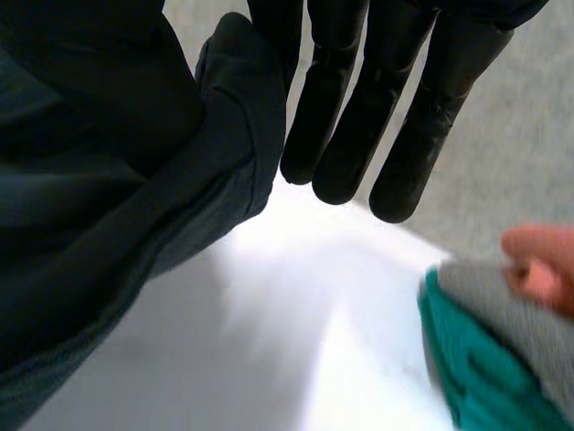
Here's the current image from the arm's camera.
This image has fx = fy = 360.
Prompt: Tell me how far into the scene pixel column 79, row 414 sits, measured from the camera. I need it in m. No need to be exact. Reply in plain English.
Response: The distance between the lens and pixel column 79, row 414 is 0.15 m.

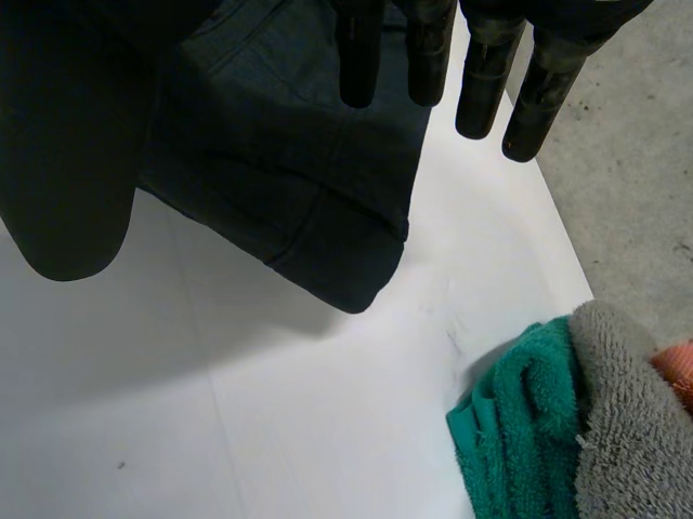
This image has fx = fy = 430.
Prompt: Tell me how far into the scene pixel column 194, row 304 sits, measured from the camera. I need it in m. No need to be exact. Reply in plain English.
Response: The distance between the lens and pixel column 194, row 304 is 0.14 m.

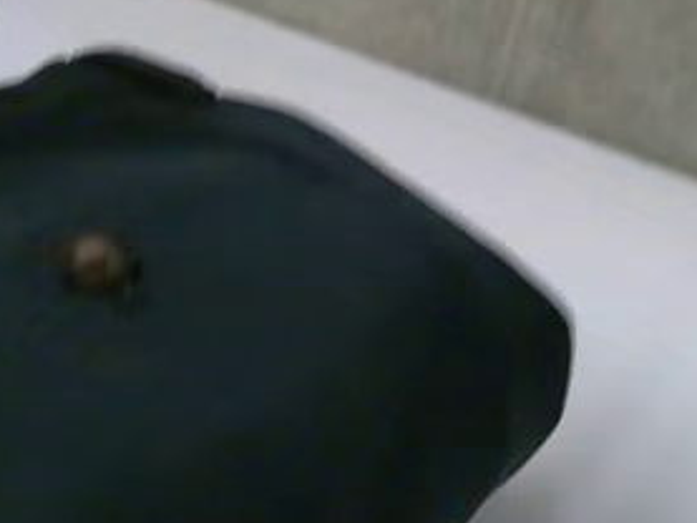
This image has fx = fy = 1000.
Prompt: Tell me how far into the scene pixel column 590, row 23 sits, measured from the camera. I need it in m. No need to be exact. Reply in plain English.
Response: The distance between the lens and pixel column 590, row 23 is 0.60 m.

